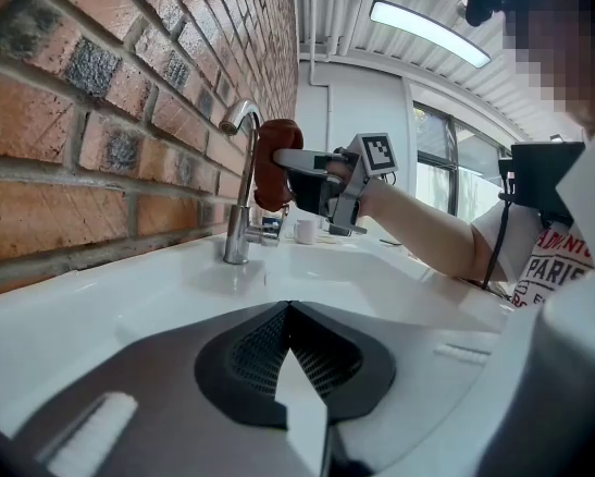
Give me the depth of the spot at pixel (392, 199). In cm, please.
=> 23 centimeters
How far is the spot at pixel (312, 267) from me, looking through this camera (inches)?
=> 20 inches
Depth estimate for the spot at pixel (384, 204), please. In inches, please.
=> 9 inches
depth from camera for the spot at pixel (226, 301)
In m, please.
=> 0.18 meters
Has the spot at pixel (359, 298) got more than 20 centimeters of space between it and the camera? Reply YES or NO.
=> YES
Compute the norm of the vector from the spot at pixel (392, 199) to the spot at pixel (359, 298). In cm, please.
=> 28 centimeters
